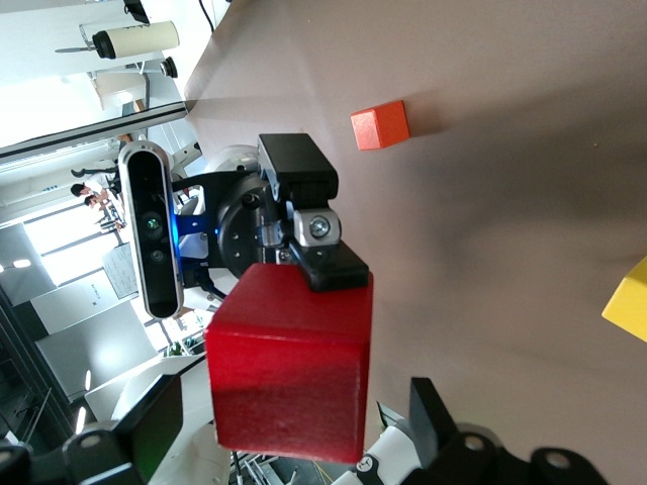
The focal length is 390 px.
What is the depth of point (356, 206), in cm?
66.8
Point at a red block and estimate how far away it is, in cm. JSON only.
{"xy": [288, 346], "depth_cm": 16.1}
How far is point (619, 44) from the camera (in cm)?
28.8
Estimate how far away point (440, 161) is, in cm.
47.4
